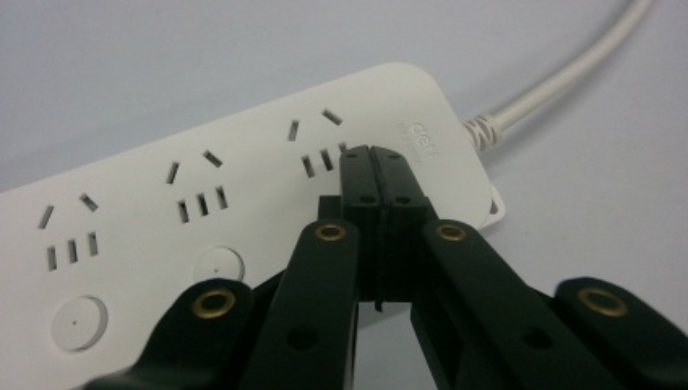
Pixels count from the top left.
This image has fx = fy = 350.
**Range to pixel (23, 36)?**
17 cm

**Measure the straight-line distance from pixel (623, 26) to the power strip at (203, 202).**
18 cm

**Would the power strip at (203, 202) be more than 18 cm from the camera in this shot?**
no

